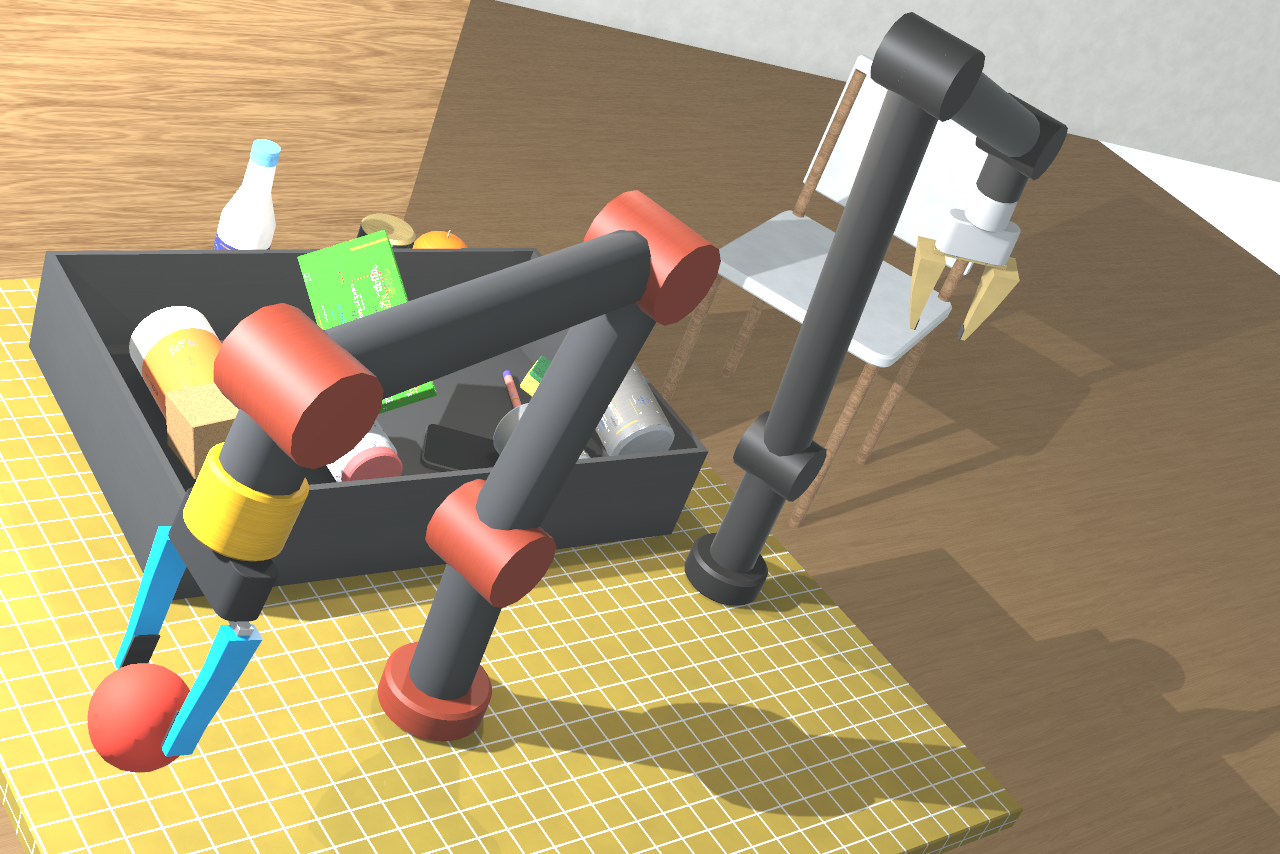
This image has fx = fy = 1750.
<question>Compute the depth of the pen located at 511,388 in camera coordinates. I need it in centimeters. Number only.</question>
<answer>207</answer>
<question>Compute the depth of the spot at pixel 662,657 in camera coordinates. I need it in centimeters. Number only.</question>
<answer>179</answer>
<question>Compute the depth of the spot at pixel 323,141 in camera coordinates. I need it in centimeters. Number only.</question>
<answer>242</answer>
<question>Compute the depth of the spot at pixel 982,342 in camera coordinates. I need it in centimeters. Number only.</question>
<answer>481</answer>
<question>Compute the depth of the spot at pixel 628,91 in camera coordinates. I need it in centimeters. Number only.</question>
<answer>540</answer>
